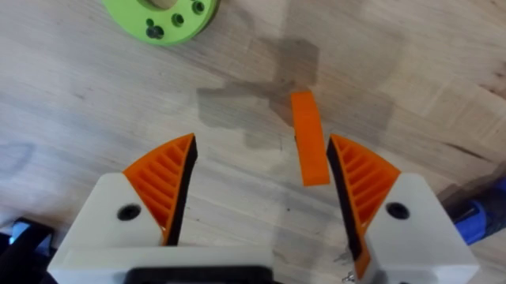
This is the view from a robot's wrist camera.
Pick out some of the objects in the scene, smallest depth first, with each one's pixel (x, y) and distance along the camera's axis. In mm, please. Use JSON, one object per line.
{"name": "black plastic part", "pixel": [398, 211], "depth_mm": 97}
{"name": "orange rectangular block", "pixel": [308, 129], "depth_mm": 224}
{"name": "green plastic ring", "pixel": [150, 24], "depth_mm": 230}
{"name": "blue and black tool", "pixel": [478, 218], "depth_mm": 296}

